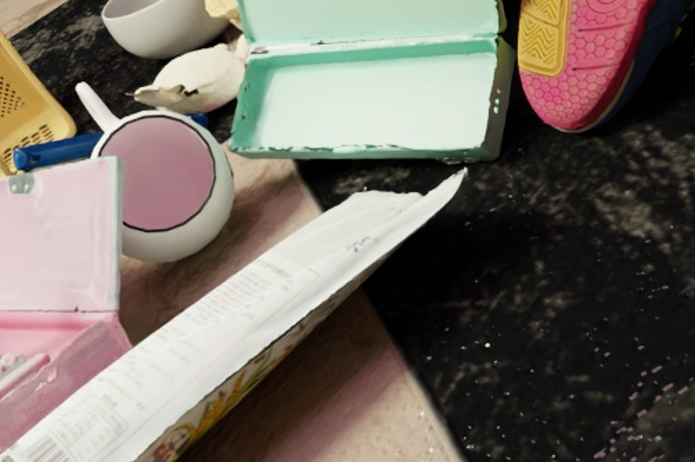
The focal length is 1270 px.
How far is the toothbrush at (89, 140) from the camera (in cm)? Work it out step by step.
Edges: (13, 162), (208, 118)
Actual size parallel to the image plane ≈ 13.5 cm
Size in the image = √((208 - 13)² + (162 - 118)²) = 200 px
Distance = focal length · actual size / size in the image = 1270 · 13.5 / 200 = 85.7 cm
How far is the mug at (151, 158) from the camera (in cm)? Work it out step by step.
Edges: (85, 82), (144, 261)
Actual size parallel to the image plane ≈ 11.4 cm
Size in the image = √((144 - 85)² + (261 - 82)²) = 188 px
Distance = focal length · actual size / size in the image = 1270 · 11.4 / 188 = 77.0 cm
